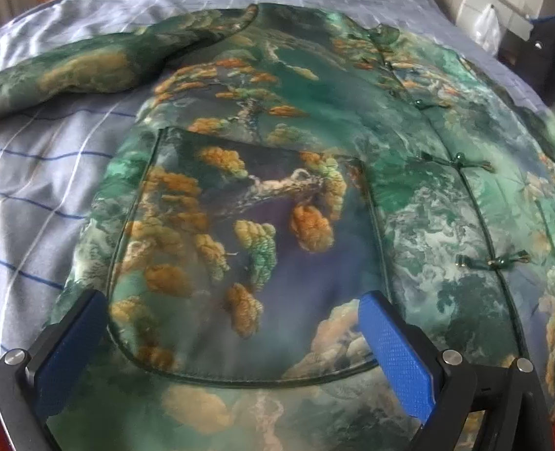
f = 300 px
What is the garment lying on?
A pale blue checked bed cover
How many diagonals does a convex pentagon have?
A convex pentagon has five diagonals.
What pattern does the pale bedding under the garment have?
Checked lines
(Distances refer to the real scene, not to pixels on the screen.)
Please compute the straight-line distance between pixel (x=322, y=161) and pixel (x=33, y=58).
approx. 37.2 cm
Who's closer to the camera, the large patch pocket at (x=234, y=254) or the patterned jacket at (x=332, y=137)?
the large patch pocket
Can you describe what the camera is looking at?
A green patterned jacket with orange tree-like designs is laid out on a pale blue fabric with darker lines. It has a big pocket with dark edging and knotted fastenings down the front. Two gripper fingers with blue pads reach in from the bottom corners.
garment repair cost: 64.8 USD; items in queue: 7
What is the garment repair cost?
The garment repair cost is 64.8 USD.
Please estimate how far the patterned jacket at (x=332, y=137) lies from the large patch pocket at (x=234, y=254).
approx. 12.5 cm
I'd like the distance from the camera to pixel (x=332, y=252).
approx. 16.9 cm
